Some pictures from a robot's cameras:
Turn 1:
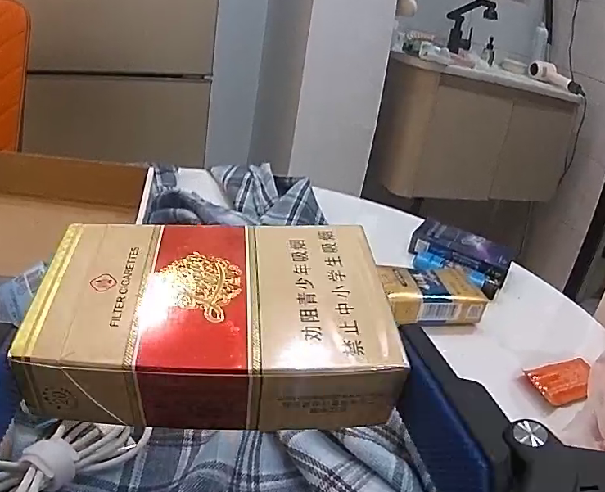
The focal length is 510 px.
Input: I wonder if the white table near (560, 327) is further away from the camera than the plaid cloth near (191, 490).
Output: Yes.
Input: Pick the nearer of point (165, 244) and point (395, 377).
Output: Point (395, 377).
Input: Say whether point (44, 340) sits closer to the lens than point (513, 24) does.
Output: Yes.
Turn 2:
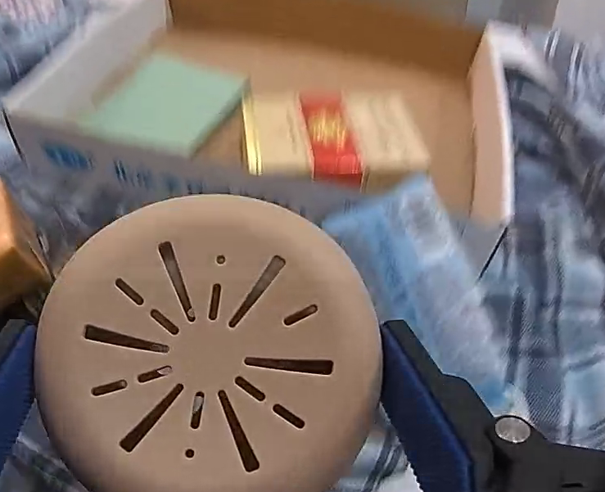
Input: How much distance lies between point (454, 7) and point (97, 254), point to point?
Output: Roughly 1.080 meters in a straight line.
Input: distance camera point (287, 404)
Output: Roughly 0.099 meters from the viewpoint.
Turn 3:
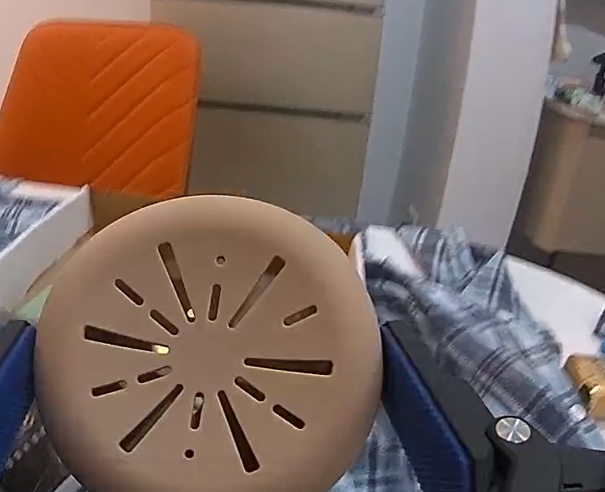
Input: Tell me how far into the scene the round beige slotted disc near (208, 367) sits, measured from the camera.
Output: The depth is 0.101 meters.
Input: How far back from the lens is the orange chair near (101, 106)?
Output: Approximately 0.678 meters.
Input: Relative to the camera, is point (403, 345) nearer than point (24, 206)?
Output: Yes.
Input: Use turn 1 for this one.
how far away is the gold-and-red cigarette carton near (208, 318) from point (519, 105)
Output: About 1.609 meters apart.
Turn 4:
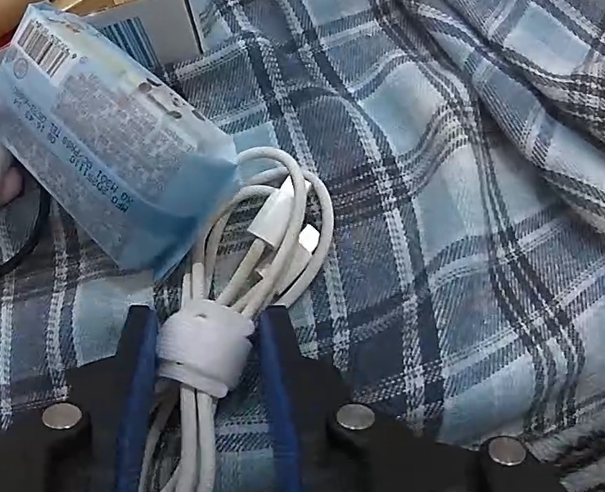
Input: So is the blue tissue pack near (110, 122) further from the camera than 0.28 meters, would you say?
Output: No.
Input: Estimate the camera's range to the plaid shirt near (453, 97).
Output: Depth: 0.146 meters.
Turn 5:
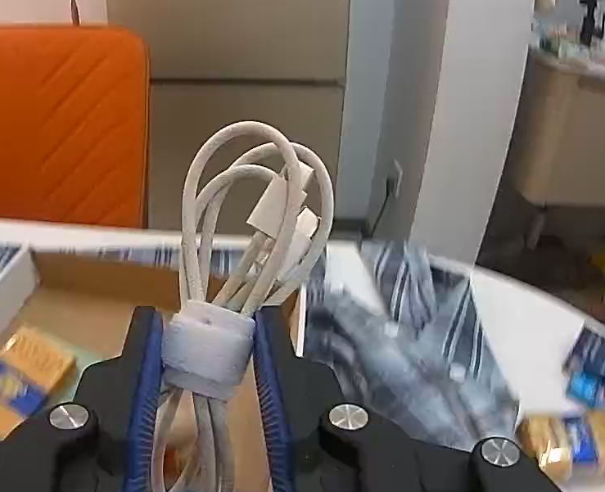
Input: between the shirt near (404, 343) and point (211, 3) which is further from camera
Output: Point (211, 3) is the more distant one.
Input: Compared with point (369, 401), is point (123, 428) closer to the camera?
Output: Yes.
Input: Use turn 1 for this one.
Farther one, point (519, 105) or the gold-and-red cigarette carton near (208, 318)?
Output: It would be point (519, 105).
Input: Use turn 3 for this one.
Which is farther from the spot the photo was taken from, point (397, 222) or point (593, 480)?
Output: Point (397, 222) is further.
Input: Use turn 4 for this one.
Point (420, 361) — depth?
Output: I'd say 0.111 meters.
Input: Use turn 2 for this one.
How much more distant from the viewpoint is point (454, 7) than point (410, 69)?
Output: By about 0.653 meters.
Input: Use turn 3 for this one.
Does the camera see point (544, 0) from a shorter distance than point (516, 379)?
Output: No.
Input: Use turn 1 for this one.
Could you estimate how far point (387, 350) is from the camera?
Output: The depth is 0.107 meters.
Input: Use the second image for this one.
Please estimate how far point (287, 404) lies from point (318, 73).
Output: It's about 0.255 meters.
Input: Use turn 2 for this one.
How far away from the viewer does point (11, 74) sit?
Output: 0.290 meters, roughly.
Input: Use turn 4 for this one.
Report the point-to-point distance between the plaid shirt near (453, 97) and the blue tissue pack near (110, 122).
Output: Roughly 0.101 meters.
